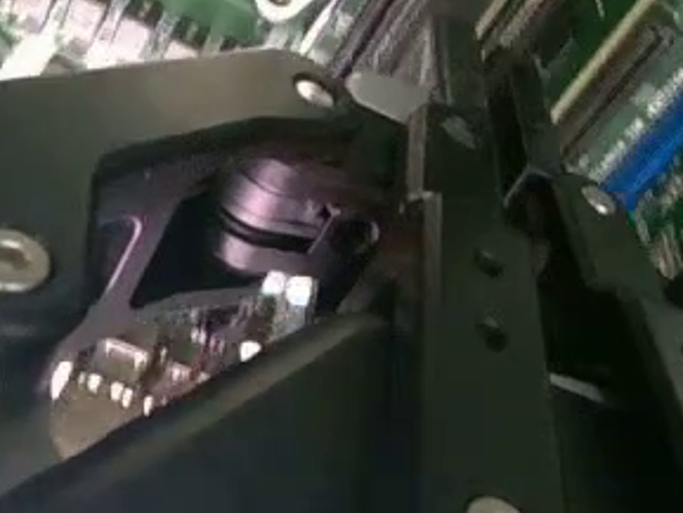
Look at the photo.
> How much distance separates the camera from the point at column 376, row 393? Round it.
About 8 centimetres.
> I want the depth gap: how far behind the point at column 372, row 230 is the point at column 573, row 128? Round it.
8 centimetres farther.
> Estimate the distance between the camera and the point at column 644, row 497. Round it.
9 centimetres, roughly.
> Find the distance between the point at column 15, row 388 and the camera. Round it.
About 7 centimetres.
